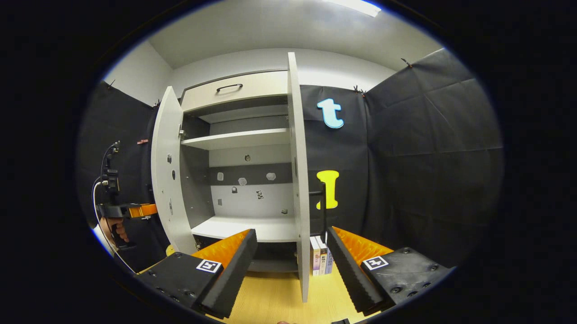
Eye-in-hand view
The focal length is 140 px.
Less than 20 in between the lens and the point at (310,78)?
No.
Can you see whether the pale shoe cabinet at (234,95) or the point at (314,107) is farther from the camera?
The farther one is the point at (314,107).
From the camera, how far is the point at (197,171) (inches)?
That's 19.6 in.
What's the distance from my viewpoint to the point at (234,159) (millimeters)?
599 mm or so.
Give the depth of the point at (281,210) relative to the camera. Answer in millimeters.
About 644 mm from the camera.
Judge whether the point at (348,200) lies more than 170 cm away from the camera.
No.
